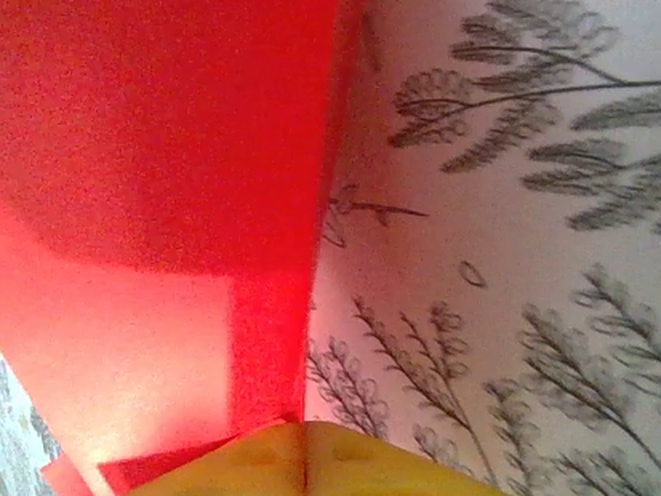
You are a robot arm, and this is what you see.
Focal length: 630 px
Query: What's the distance between point <180, 143> and point <424, 181>? I need it in m.
Result: approximately 0.034 m
Query: So is point <447, 261> further from the camera than 0.2 m, would you say? (yes/no)
Result: no
Query: I'm trying to figure out if point <36, 488> or point <424, 181> is closer to the camera. Which?
Result: point <424, 181>
Query: Is it the case that point <180, 143> is closer to the camera than point <12, 424>? (yes/no)
Result: yes
Query: Quick one: depth of point <626, 476>? I need it in m.
Result: approximately 0.074 m
Query: camera to point <68, 263> distance pls
I need it in m.
Result: approximately 0.090 m
